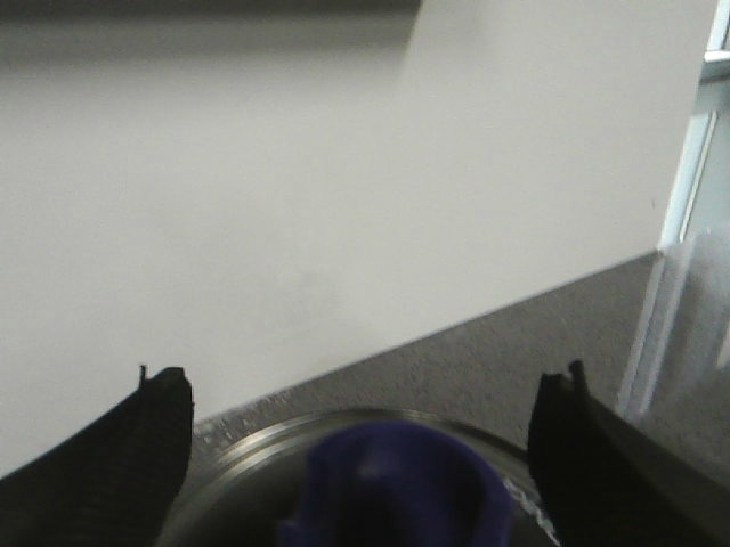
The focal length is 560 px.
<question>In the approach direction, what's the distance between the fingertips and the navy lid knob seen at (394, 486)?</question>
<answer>about 3.0 cm</answer>
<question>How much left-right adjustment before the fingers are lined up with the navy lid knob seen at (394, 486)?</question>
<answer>right 0.9 cm</answer>
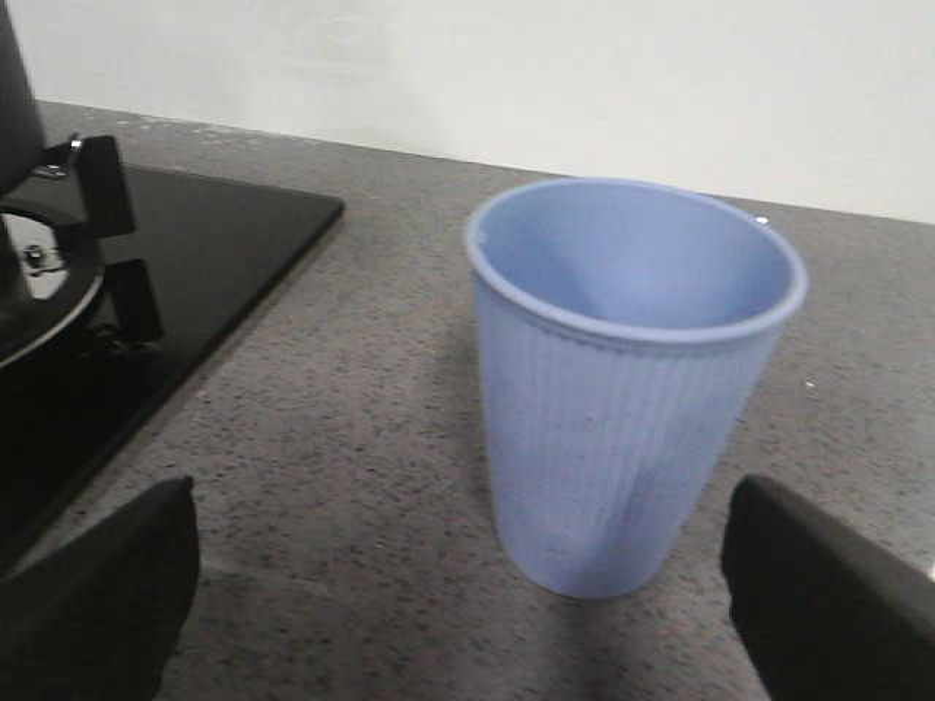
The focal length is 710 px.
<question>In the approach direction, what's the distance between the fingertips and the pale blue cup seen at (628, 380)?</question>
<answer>about 4.0 cm</answer>
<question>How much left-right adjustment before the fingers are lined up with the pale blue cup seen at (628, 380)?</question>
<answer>right 3.3 cm</answer>
